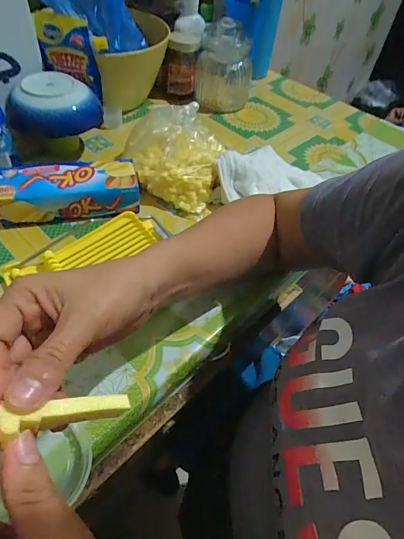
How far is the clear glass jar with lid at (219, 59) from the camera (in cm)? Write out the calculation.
Endpoints: (226, 17), (221, 113)
Physical span ≈ 18.3 cm
Span in the image = √((226 − 221)² + (113 − 17)²) = 96 px
Focal length ≈ 350 px
Distance from the camera = focal length × physical span ÷ span in the image = 350 × 18.3 ÷ 96 = 66.7 cm
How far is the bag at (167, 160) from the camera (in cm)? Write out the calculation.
Endpoints: (196, 102), (196, 220)
Physical span ≈ 17.2 cm
Span in the image = 220 − 102 = 118 px
Distance from the camera = focal length × physical span ÷ span in the image = 350 × 17.2 ÷ 118 = 51.0 cm
